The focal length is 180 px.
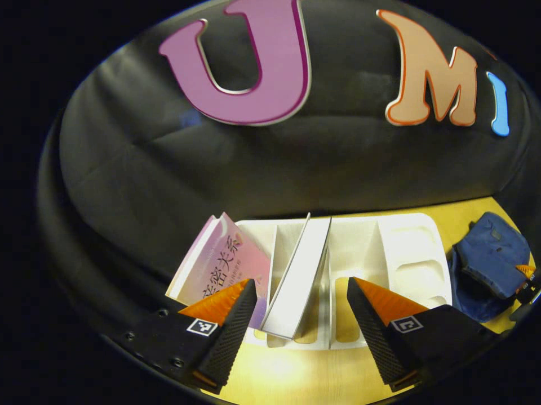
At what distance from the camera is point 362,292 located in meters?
0.102

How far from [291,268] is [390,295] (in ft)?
0.303

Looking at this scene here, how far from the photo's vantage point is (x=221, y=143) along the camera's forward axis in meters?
0.308

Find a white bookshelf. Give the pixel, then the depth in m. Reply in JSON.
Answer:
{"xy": [407, 247], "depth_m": 0.194}

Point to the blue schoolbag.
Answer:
(489,253)

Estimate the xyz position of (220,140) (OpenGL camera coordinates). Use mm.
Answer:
(-95, 127, -303)

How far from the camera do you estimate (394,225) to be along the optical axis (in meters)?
0.222

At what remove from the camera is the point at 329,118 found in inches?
9.93

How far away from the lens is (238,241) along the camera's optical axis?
0.262 meters

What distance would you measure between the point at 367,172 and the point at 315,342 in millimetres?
406

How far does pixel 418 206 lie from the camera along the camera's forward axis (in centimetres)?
40.2

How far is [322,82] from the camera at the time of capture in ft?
0.664

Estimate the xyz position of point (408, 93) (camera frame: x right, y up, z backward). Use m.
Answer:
(0.214, 0.213, -0.178)

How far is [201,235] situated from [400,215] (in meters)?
0.294

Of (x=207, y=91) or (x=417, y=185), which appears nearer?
(x=207, y=91)

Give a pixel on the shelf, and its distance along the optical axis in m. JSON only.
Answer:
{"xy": [358, 259], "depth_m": 0.317}

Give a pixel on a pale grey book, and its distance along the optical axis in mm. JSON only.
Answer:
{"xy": [301, 269], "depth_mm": 153}

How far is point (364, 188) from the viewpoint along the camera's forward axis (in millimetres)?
374

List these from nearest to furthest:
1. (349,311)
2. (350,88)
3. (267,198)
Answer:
(350,88)
(349,311)
(267,198)

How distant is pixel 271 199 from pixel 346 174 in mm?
186

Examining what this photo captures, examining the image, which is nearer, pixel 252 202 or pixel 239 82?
pixel 239 82

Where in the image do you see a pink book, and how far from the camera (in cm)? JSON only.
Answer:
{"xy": [222, 259], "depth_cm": 22.2}
